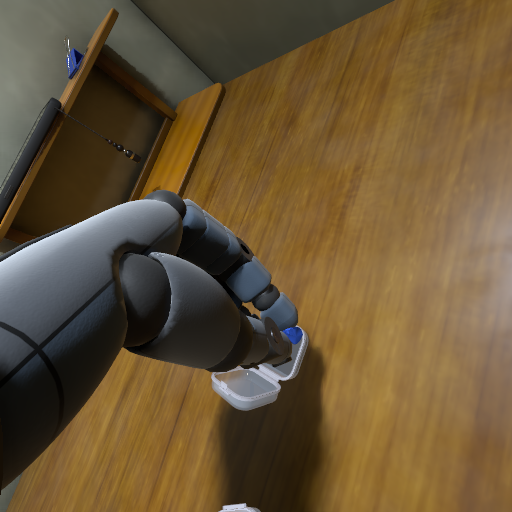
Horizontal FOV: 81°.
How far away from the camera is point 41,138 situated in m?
0.315

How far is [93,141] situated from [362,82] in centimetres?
37.1

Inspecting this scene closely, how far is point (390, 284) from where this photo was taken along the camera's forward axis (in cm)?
17.4

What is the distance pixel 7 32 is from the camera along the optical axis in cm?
35.8

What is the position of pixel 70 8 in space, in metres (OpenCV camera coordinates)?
(-0.244, -0.326, 0.397)

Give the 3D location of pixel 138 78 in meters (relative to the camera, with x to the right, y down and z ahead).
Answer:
(-0.181, -0.274, 0.465)

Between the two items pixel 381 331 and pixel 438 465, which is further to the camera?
pixel 381 331

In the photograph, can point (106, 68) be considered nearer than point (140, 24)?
Yes

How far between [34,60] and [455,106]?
470 millimetres

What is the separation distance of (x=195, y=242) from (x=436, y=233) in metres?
0.133

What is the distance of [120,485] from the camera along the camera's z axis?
267mm

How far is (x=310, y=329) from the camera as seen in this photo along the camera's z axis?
0.650 feet

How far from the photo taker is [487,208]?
0.155 meters

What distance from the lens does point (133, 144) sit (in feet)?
1.545

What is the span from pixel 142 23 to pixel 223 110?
215 mm

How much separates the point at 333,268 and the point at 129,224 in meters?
0.151

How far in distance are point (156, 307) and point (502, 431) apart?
147 millimetres

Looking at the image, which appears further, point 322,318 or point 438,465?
point 322,318

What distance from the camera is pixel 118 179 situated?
46.2cm

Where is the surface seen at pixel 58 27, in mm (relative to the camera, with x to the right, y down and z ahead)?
(-256, -296, 391)

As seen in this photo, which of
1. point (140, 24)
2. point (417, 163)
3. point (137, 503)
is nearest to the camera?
point (417, 163)

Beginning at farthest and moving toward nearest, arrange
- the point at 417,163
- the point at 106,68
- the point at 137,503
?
the point at 106,68 > the point at 137,503 > the point at 417,163

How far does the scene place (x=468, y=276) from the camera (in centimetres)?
15.0
